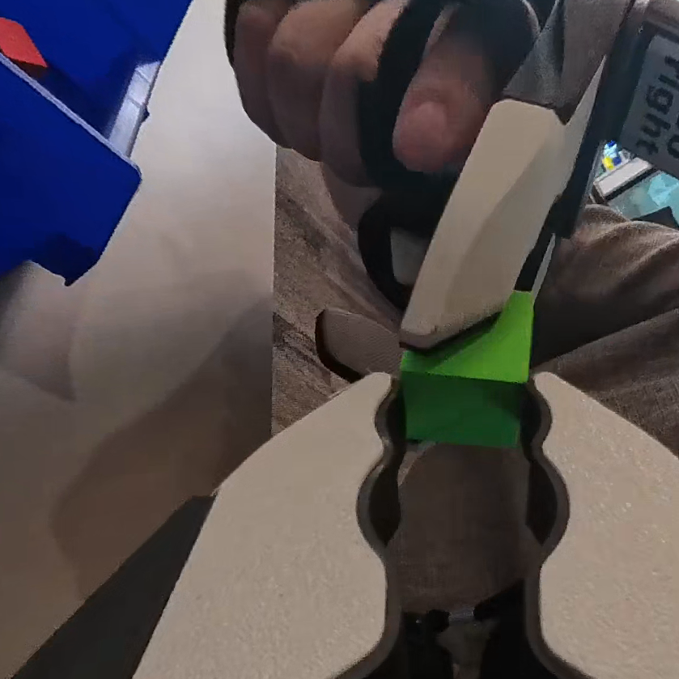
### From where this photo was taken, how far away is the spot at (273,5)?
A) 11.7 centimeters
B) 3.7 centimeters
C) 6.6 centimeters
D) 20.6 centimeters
D

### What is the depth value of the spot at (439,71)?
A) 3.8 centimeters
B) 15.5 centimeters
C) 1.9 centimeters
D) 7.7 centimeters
B

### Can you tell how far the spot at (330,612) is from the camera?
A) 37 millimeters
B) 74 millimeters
B

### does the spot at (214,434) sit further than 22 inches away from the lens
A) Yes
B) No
B

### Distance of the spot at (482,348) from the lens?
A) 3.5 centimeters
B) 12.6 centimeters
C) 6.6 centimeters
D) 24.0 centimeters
B

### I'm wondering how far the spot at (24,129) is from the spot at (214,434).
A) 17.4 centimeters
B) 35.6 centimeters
A

